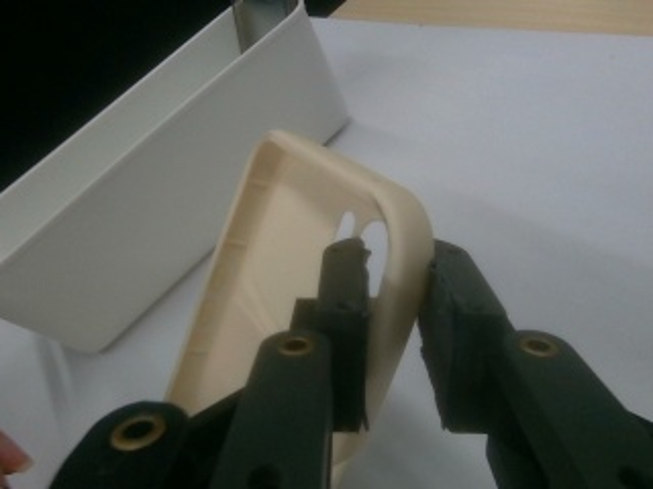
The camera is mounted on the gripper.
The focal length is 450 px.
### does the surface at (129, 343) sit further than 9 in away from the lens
yes

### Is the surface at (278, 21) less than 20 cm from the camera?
no

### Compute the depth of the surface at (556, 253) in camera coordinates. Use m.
I'd say 0.207 m.

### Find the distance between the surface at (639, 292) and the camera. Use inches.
Its depth is about 7.1 in.

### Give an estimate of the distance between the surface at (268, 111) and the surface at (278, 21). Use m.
0.073 m

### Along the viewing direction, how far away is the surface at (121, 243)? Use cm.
Somewhere near 28.4 cm.

